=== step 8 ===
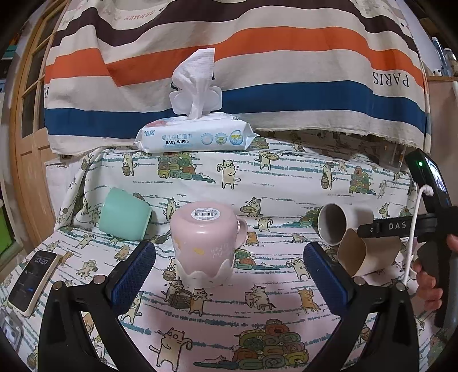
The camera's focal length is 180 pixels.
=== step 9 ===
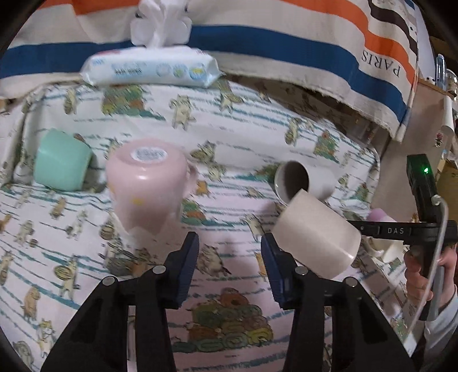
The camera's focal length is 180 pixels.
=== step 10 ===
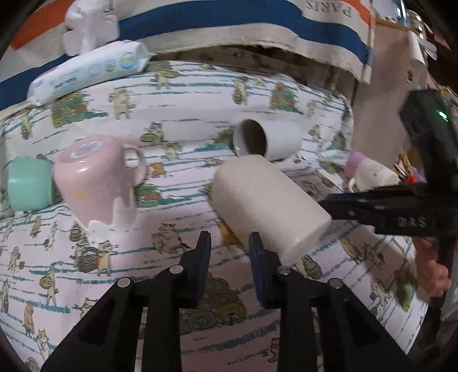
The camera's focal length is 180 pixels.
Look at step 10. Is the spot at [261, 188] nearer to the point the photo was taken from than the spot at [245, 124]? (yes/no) Yes.
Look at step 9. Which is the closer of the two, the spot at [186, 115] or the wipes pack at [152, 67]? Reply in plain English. Comparing how far the spot at [186, 115] and the wipes pack at [152, 67] are from the camera, the nearer is the wipes pack at [152, 67].
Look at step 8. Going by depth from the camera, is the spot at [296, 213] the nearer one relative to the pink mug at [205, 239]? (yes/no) No.
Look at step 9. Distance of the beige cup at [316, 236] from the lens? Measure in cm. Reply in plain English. The scene depth at the beige cup at [316, 236] is 16.4 centimetres.
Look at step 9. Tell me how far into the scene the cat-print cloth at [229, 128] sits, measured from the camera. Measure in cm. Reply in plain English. The z-distance from the camera to the cat-print cloth at [229, 128] is 26.4 centimetres.
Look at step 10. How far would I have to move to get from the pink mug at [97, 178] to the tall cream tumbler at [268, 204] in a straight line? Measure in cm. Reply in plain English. The Euclidean distance from the pink mug at [97, 178] to the tall cream tumbler at [268, 204] measures 14.4 centimetres.
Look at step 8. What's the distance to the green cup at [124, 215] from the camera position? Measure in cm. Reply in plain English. The picture puts the green cup at [124, 215] at a depth of 26.8 centimetres.
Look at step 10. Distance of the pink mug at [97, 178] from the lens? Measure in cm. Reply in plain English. The range from the camera to the pink mug at [97, 178] is 12.0 centimetres.
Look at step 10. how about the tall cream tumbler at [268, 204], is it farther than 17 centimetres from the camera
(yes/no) No.
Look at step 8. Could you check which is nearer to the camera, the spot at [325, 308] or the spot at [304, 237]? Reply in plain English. Between the spot at [325, 308] and the spot at [304, 237], the one that comes first in depth is the spot at [325, 308].
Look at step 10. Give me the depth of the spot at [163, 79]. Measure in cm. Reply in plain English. Measured from the camera, the spot at [163, 79] is 21.2 centimetres away.
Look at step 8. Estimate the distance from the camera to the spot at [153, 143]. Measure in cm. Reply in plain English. The spot at [153, 143] has a depth from the camera of 28.0 centimetres.
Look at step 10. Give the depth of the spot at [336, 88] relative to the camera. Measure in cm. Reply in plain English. From the lens, the spot at [336, 88] is about 42.1 centimetres away.
